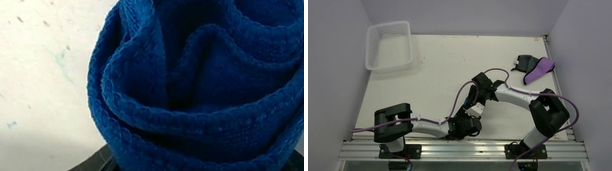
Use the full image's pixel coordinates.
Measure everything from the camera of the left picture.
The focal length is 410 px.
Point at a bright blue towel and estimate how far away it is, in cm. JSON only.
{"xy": [206, 104], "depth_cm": 10.4}
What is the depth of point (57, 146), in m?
0.287
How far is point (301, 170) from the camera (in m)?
0.104
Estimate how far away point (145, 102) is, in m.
0.098
